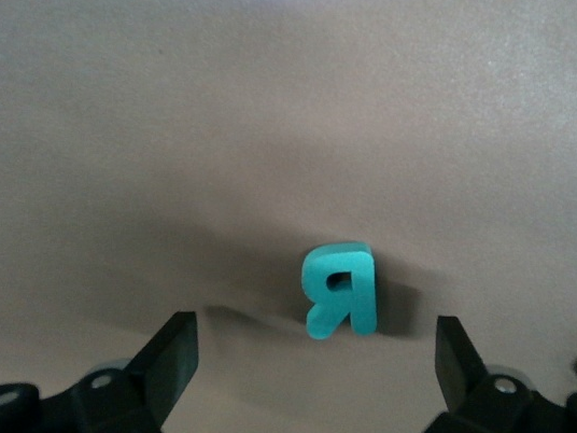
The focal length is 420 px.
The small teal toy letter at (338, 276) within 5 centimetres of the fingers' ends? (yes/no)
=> yes
